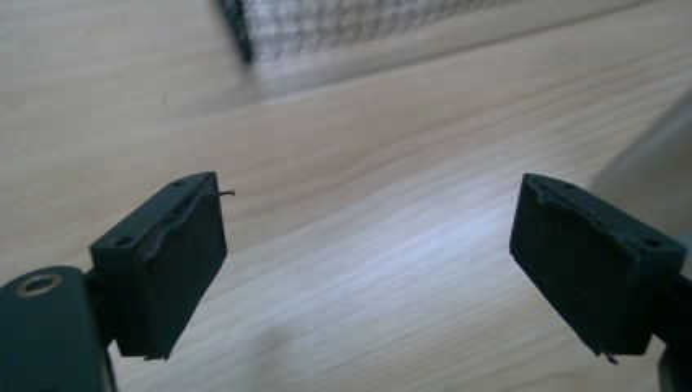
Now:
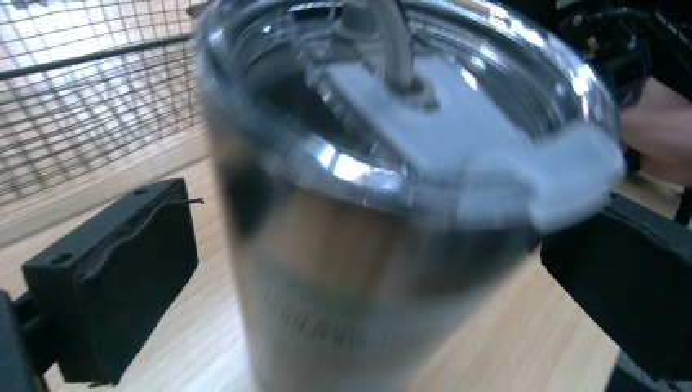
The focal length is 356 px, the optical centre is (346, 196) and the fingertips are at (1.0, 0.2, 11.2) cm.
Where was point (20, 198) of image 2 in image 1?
[311, 52]
